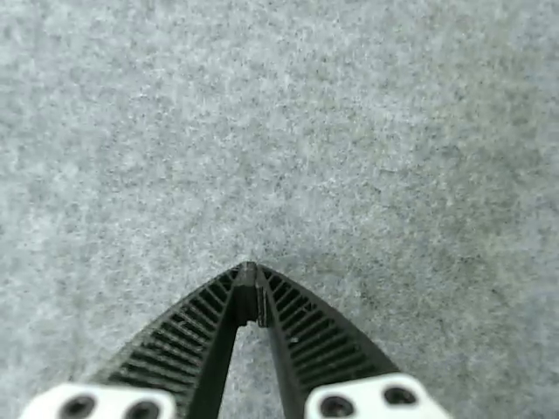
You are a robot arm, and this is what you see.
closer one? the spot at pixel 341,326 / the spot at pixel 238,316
the spot at pixel 341,326
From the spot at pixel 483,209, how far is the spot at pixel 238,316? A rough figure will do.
about 3 inches
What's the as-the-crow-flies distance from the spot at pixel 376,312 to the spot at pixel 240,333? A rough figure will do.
about 2 inches
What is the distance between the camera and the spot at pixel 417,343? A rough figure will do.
about 5 inches
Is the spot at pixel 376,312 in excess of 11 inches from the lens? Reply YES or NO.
NO
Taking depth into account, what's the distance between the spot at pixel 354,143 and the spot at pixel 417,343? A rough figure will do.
about 3 inches
